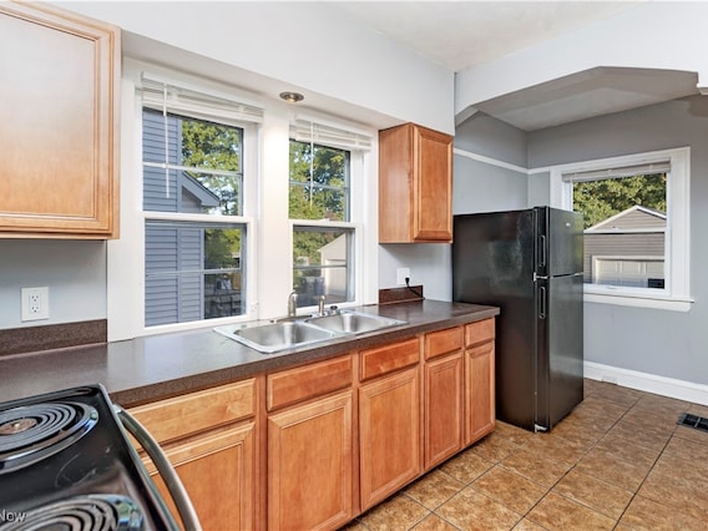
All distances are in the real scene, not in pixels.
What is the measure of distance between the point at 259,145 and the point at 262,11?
2.12 feet

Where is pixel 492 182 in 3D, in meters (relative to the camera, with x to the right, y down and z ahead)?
(1.38, -0.82, 3.81)

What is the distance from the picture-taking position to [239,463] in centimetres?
141

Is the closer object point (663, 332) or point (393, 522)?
point (393, 522)

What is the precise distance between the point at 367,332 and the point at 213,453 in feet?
2.73

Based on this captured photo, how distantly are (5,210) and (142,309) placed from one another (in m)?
0.71

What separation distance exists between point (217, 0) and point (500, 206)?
3.11m

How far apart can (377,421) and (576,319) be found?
208 cm

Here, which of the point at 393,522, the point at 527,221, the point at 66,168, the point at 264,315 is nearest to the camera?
the point at 66,168

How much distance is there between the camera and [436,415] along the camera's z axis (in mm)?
2215

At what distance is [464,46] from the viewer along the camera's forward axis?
2.59m

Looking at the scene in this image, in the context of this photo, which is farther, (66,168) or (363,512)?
(363,512)

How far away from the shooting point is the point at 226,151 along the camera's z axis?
216cm

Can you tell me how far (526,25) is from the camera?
92.4 inches

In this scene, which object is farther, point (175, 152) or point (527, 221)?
point (527, 221)

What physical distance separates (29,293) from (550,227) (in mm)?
2903

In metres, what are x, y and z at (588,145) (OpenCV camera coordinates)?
(2.36, -1.21, 3.86)

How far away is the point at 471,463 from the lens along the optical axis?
236 cm

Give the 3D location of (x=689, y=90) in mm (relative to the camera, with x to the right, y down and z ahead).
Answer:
(2672, -1393, 3049)

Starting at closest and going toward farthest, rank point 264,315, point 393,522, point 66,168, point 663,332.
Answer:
1. point 66,168
2. point 393,522
3. point 264,315
4. point 663,332

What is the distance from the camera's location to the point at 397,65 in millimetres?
2524

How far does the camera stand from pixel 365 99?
2334 mm

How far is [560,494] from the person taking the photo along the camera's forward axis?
205 cm
